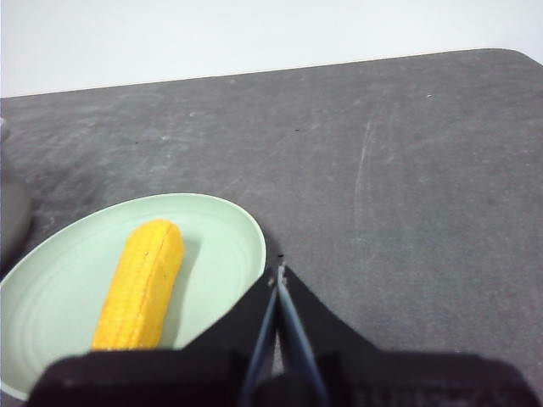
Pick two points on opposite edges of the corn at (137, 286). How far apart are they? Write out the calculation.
True size ≈ 4.1 cm
Endpoints: (112, 279), (171, 297)
Size in the image = sqrt((171 - 112)^2 + (297 - 279)^2) = 62 px
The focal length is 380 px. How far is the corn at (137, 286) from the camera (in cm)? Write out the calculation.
Distance from the camera = focal length * true size / size in the image = 380 * 4.1 / 62 = 25.1 cm
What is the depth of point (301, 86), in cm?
65.6
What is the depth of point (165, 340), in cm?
25.4
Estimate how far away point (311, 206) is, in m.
0.364
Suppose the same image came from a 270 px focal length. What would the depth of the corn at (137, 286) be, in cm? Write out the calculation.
Distance from the camera = focal length * true size / size in the image = 270 * 4.1 / 62 = 17.9 cm
